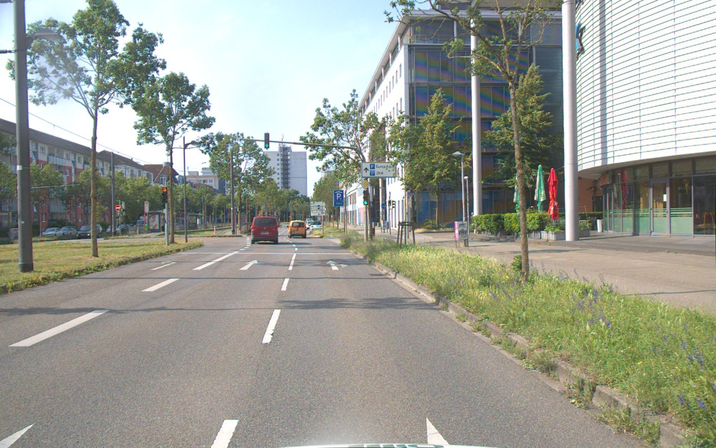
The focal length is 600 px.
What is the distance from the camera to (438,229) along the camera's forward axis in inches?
2306

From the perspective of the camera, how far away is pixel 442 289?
1182 centimetres

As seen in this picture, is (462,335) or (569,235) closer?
(462,335)

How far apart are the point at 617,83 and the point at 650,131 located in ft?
10.4

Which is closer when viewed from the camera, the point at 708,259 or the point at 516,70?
the point at 516,70

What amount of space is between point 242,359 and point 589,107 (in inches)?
1114

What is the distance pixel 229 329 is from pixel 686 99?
74.2 feet

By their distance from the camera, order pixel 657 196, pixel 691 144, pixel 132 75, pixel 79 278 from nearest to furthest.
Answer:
pixel 79 278 → pixel 132 75 → pixel 691 144 → pixel 657 196

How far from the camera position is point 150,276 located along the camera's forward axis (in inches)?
690

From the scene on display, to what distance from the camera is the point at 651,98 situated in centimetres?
2603

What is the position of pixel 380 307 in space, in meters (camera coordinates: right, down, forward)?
(0.30, 1.56, 11.26)

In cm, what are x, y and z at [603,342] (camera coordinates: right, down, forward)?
(233, 114, 586)

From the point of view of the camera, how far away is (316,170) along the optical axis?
121 ft

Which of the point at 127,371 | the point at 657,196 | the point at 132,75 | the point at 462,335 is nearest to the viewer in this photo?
the point at 127,371

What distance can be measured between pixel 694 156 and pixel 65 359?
25872 mm

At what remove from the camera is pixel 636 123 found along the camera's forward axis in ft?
88.1

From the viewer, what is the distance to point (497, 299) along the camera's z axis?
8.90m

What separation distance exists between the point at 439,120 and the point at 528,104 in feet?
28.9

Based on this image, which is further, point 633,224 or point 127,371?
point 633,224

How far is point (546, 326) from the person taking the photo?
715 centimetres

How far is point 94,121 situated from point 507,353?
20398 millimetres

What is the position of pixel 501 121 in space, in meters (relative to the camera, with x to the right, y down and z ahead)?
(13.55, -9.30, 59.48)

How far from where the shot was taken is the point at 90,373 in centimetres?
619
